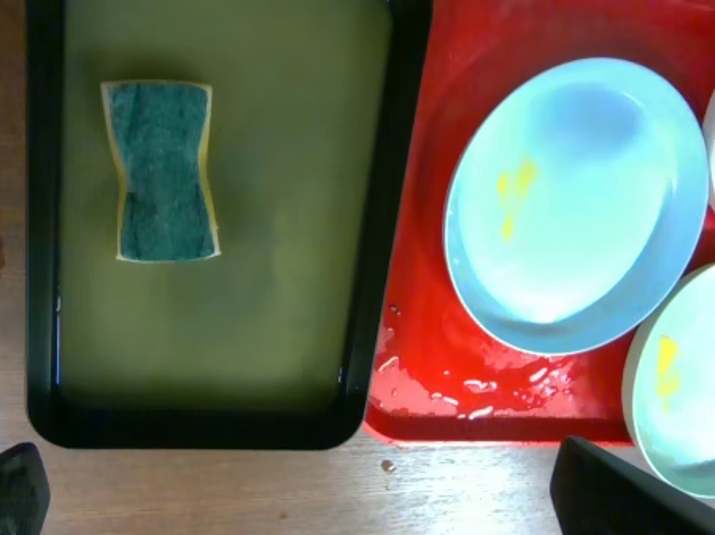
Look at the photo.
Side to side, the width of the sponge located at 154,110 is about 44 millimetres.
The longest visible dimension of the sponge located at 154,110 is 89 millimetres.
